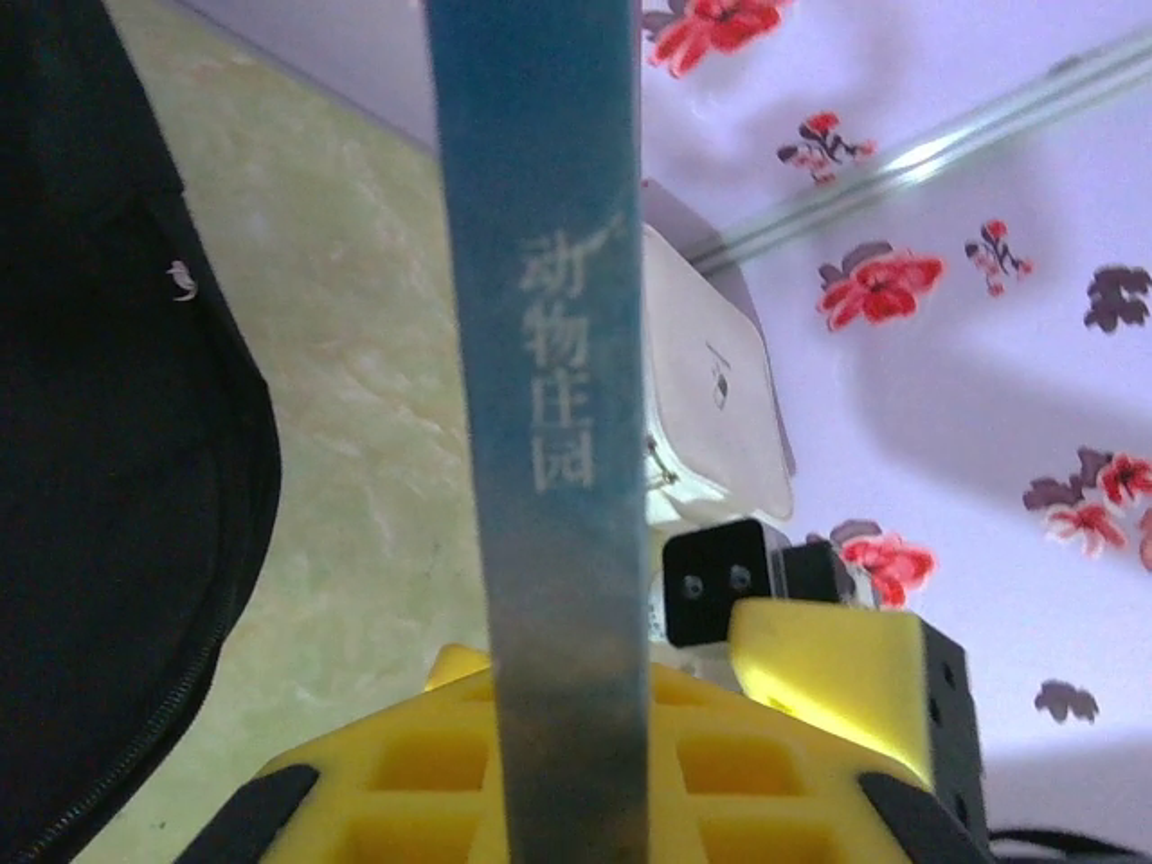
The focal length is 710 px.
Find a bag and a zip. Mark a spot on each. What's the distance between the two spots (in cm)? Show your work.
Bag: pixel (141, 450), depth ≈ 25.2 cm
Zip: pixel (141, 746), depth ≈ 20.8 cm
Gap in the image plane ≈ 9.0 cm
Depth gap = 25.2 - 20.8 = 4.4 cm
Straight-line distance = √(gap in the image plane² + depth gap²) = √(9.0² + 4.4²) = 10.0 cm
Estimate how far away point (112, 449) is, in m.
0.245
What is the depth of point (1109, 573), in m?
0.558
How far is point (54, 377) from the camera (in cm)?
24.2
